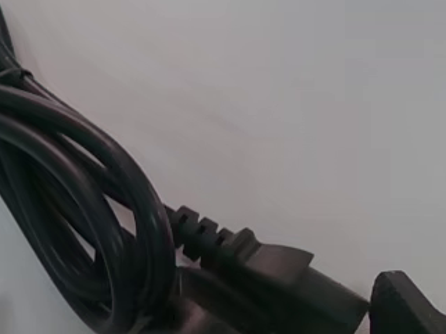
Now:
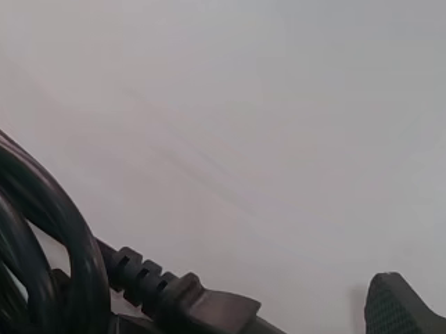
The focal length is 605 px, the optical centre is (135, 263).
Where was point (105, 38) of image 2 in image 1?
[126, 16]
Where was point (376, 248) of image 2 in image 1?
[386, 193]
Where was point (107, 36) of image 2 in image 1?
[127, 15]
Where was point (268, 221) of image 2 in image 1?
[286, 174]
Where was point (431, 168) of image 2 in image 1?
[434, 117]
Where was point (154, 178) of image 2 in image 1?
[179, 141]
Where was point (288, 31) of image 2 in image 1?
out of view
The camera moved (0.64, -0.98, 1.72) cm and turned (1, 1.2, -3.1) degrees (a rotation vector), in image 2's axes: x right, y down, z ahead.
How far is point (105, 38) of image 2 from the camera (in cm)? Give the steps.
In image 1: (126, 16)
Lens distortion: small
Without the rotation = (126, 16) rotated by (-1, -1.2, 3.1) degrees = (126, 28)
Parallax in x = 126 - 105 = 21 px
Pixels from centre = 126 - 135 = -9 px
Depth = (focal length · move right - pixels from centre · move ahead) / parallax = (605 · 0.64 - (-9) · 1.72) / 21 = (387.2 - (-15.48)) / 21 = 402.68 / 21 = 19.2 cm
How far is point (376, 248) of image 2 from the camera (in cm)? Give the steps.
In image 1: (386, 193)
Lens distortion: small
Without the rotation = (386, 193) rotated by (-1, -1.2, 3.1) degrees = (374, 217)
Parallax in y = 217 - 248 = -31 px
Pixels from centre = 217 - 263 = -46 px
Depth = (focal length · move down - pixels from centre · move ahead) / parallax = (605 · (-0.98) - (-46) · 1.72) / (-31) = (-592.9 - (-79.12)) / (-31) = -513.78 / (-31) = 16.6 cm
